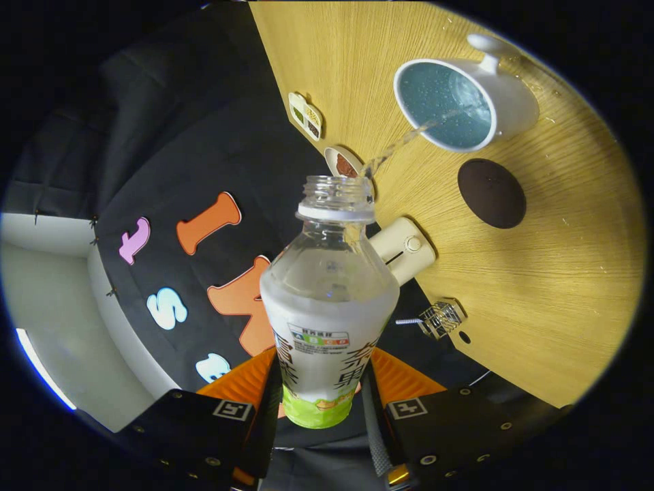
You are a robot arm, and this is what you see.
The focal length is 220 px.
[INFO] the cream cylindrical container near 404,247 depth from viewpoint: 38.5 cm
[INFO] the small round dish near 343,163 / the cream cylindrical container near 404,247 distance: 26.1 cm
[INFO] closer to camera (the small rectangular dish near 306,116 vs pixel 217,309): the small rectangular dish near 306,116
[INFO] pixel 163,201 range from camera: 75.5 cm
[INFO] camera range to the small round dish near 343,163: 48.2 cm
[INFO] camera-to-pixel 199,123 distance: 74.7 cm
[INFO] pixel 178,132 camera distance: 73.0 cm
